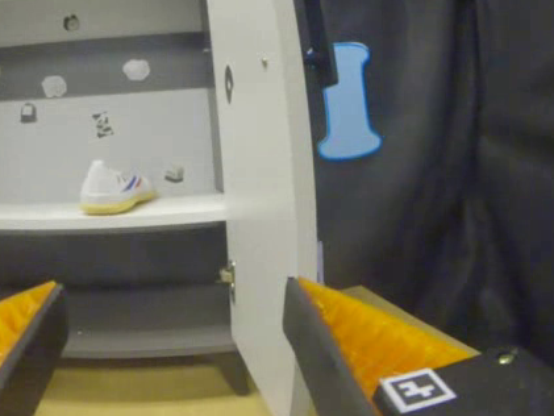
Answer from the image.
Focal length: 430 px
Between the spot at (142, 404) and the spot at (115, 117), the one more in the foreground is the spot at (142, 404).
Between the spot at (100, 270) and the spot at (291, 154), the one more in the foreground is the spot at (291, 154).
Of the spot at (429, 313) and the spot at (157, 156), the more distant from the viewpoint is the spot at (429, 313).
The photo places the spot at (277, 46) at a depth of 26.4 cm.
